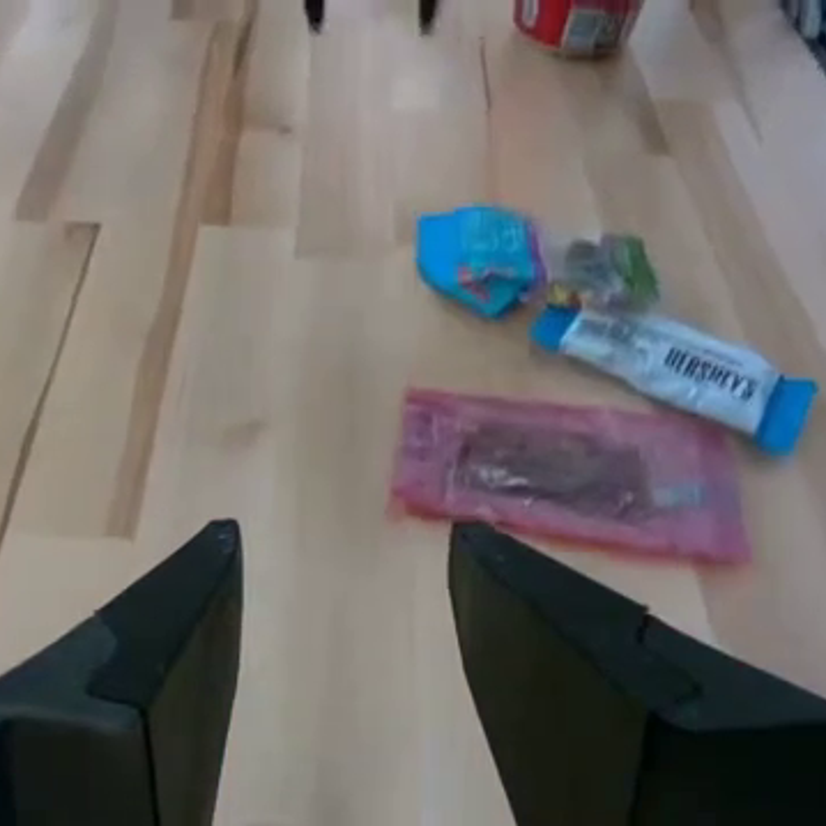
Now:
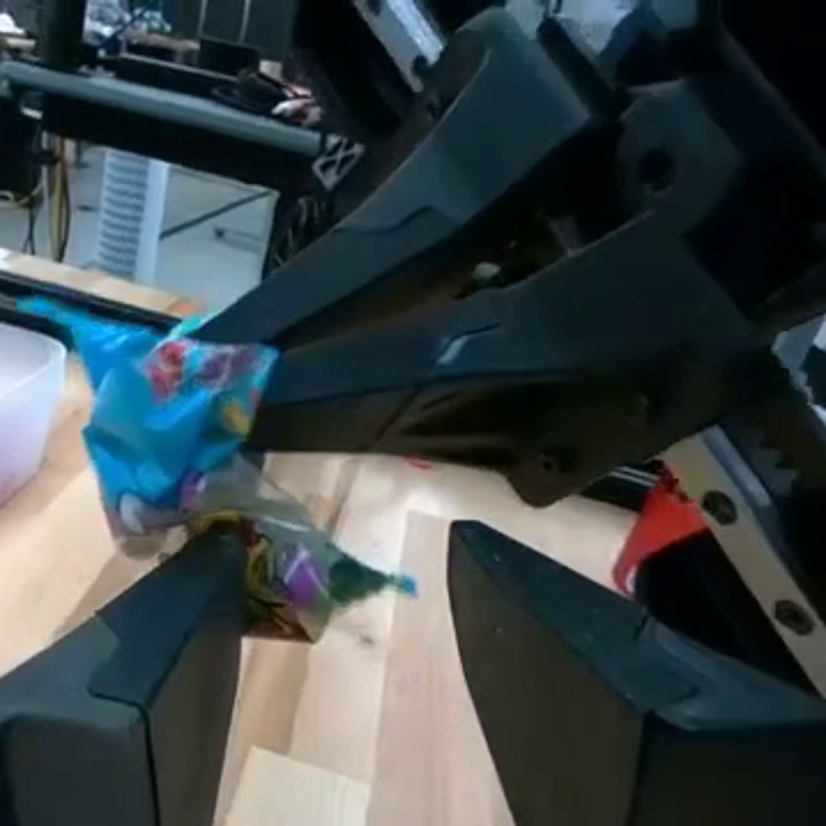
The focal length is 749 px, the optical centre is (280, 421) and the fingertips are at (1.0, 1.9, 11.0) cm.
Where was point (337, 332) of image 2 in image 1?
out of view
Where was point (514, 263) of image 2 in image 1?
out of view
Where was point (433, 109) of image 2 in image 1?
out of view
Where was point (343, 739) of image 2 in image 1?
[271, 203]
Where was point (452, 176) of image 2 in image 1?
out of view
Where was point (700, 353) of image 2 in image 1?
out of view
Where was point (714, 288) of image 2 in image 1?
out of view
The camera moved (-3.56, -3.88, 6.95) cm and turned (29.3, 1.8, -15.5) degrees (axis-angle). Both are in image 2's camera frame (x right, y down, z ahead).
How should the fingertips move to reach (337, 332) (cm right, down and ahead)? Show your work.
Match in image 1: out of view, so can't triangulate
Depth by eye ≈ 11.6 cm
Right of the camera = (x - centre x) * depth / focal length = (337 - 280) * 11.6 / 749 = 0.9 cm
Down from the camera = (y - centre y) * depth / focal length = (332 - 421) * 11.6 / 749 = -1.4 cm
Offset = (right, down, depth) - fingertips = (0.9, -1.4, 11.6) - (1.0, 1.9, 11.0) = (-0.1, -3.3, 0.6) cm
If I closed now, would that point be between the fingertips? no
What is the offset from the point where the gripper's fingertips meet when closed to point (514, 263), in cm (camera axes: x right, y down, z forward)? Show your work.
Match in image 1: out of view, so can't triangulate
Depth by eye ≈ 13.6 cm
Right of the camera = (x - centre x) * depth / focal length = (514 - 280) * 13.6 / 749 = 4.2 cm
Down from the camera = (y - centre y) * depth / focal length = (263 - 421) * 13.6 / 749 = -2.9 cm
Offset = (right, down, depth) - fingertips = (4.2, -2.9, 13.6) - (1.0, 1.9, 11.0) = (3.2, -4.8, 2.6) cm
If I closed now, would that point be between the fingertips? no
